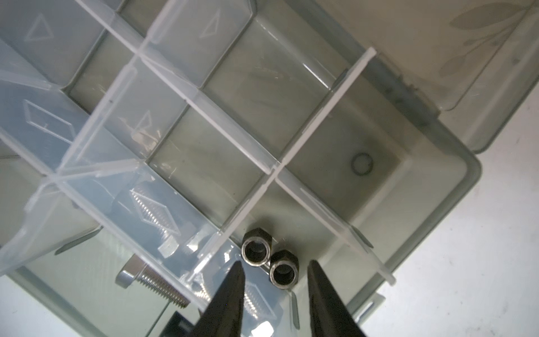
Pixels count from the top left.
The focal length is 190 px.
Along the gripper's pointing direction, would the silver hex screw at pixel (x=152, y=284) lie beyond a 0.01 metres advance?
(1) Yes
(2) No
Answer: 1
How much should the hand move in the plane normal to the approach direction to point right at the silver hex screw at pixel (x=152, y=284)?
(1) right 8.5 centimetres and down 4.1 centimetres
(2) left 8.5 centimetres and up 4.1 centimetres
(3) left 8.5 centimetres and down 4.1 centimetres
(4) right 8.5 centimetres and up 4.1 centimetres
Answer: 3
